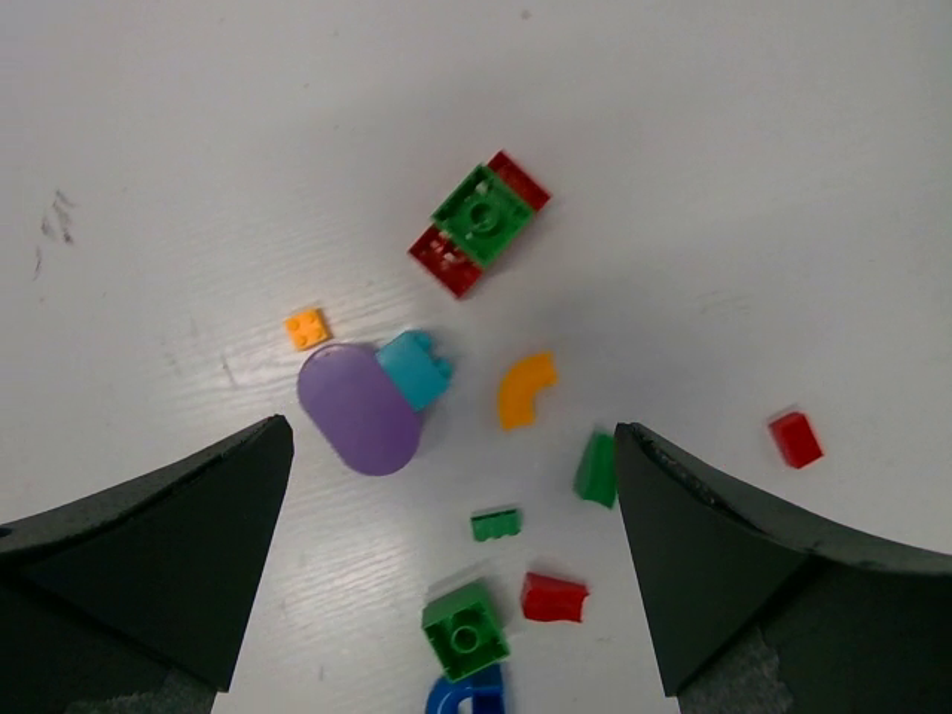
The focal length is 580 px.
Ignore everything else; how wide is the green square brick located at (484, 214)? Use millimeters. About 31 millimeters across.
